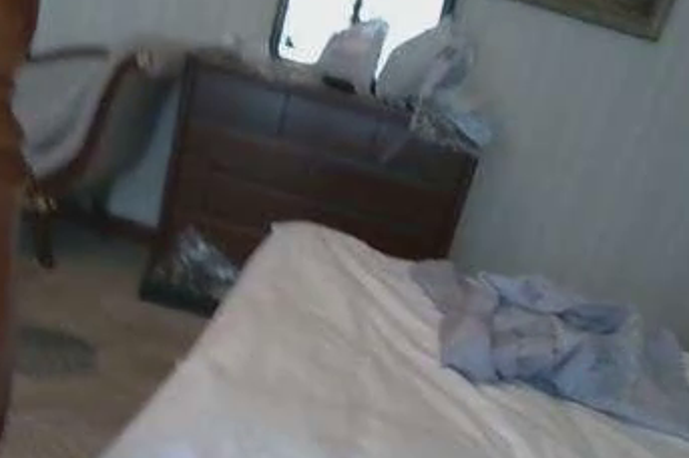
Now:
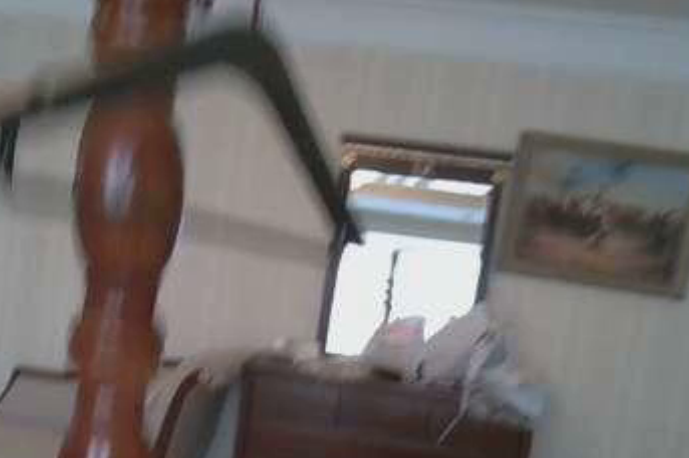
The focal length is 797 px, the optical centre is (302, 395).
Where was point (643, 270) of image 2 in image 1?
[623, 2]
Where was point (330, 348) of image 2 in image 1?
[282, 50]
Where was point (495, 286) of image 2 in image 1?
[464, 1]
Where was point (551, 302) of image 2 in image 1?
[521, 27]
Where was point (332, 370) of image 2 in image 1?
[281, 74]
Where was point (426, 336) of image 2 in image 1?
[385, 48]
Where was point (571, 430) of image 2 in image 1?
[517, 171]
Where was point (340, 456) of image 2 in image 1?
[280, 168]
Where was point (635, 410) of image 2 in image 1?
[584, 156]
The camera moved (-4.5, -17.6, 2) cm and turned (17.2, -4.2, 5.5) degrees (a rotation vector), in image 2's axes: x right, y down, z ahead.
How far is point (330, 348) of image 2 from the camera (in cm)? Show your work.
Match in image 1: (282, 50)
Lens distortion: small
With the camera's turn undone = (282, 50) rotated by (-17.2, 4.2, -5.5) degrees = (321, 309)
Parallax in y = 309 - 348 = -39 px
Pixels from centre = 309 - 395 = -86 px
Depth = (focal length × move down - pixels from centre × move ahead) / parallax = (797 × (-17.6) - (-86) × 2) / (-39) = (-14027.2 - (-172)) / (-39) = -13855.2 / (-39) = 355.3 cm
